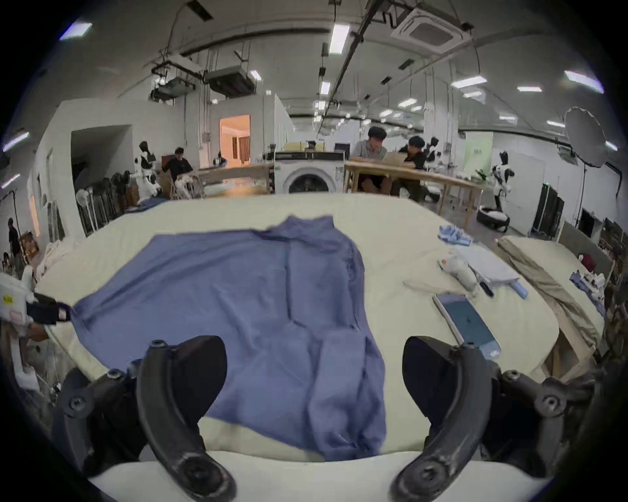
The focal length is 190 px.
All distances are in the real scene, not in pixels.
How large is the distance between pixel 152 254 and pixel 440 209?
3.123m

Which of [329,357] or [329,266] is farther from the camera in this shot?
[329,266]

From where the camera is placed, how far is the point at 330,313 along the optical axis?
0.272 m

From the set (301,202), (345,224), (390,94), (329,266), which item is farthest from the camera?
(390,94)

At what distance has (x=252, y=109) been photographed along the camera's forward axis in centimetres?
477.2

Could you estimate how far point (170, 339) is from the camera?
0.203 metres

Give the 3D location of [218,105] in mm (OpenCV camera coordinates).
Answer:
(-3254, -4941, 4483)

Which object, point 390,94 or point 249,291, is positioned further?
point 390,94

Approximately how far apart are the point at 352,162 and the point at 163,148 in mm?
5625

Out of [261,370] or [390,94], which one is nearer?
[261,370]

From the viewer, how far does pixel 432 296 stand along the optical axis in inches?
11.85

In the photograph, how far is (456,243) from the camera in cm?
52.9

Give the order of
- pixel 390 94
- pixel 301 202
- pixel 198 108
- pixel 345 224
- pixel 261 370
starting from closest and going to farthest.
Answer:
1. pixel 261 370
2. pixel 345 224
3. pixel 301 202
4. pixel 198 108
5. pixel 390 94

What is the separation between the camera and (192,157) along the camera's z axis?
469.1 centimetres

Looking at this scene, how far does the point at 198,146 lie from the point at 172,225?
5978 millimetres

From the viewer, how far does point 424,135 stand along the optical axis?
4.965 m

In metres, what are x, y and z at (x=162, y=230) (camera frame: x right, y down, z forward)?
(-0.592, -0.079, 0.568)

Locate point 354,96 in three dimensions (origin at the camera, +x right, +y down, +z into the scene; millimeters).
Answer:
(1749, -6724, 6141)

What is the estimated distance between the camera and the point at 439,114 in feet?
13.589

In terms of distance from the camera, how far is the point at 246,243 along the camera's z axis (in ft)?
1.497

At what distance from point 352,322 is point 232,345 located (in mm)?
172

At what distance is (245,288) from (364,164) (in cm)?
159.9

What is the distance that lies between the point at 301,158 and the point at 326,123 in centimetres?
727.7
